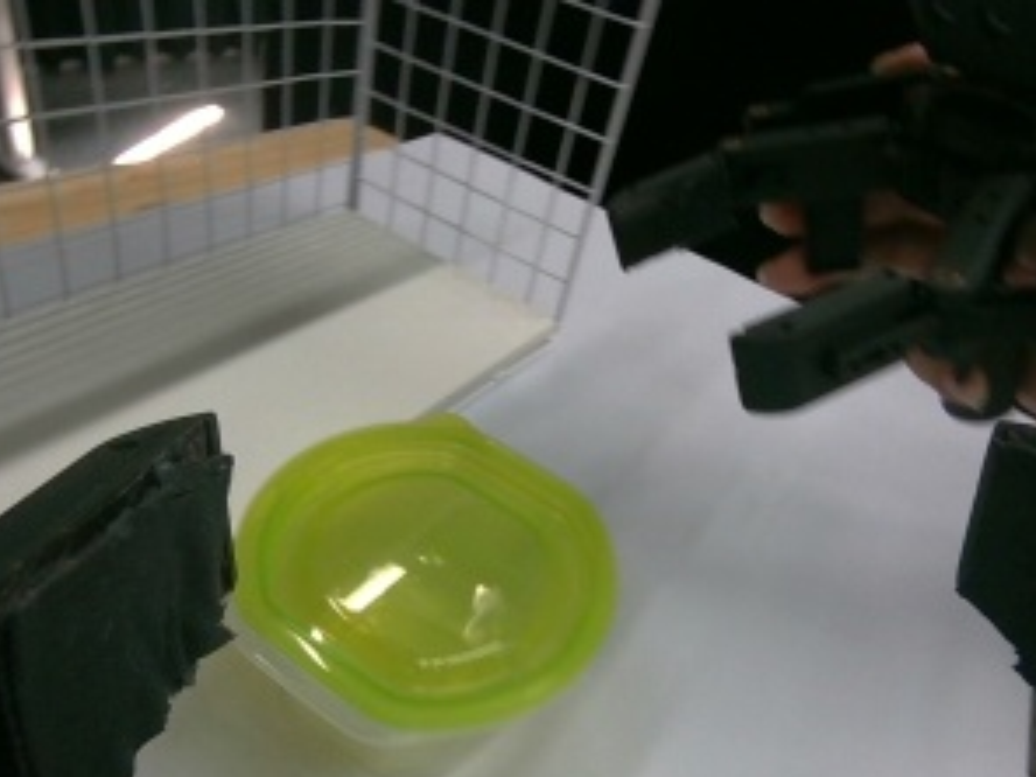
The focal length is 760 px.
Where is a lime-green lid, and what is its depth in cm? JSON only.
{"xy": [428, 586], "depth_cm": 21.3}
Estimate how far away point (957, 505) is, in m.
0.395
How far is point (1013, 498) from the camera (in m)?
0.083
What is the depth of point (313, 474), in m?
0.226
